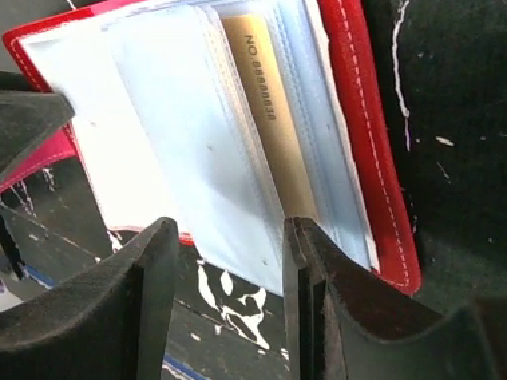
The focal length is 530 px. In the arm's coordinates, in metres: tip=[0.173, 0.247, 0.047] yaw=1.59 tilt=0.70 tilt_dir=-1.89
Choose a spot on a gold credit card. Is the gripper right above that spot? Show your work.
Gold credit card: pixel (246, 31)
Spot straight below the gripper: (254, 204)
Offset right in the image ≈ -0.009 m
Offset up in the image ≈ 0.049 m
Image right, in the arm's axes = (cos(yaw), sin(yaw)) = (cos(1.59), sin(1.59)) = (-0.019, 1.000)
Image up, in the arm's axes = (-sin(yaw), cos(yaw)) = (-1.000, -0.019)
Move = offset right × image right + offset up × image up = -0.009 × (-0.019, 1.000) + 0.049 × (-1.000, -0.019) = (-0.049, -0.010) m
New position = tip + move = (0.173, 0.247) + (-0.049, -0.010) = (0.124, 0.237) m
Length of the move = √((-0.049)² + (-0.010)²) = 0.050 m
Lined up (within 0.02 m)? 0.050 ≥ 0.02, so no
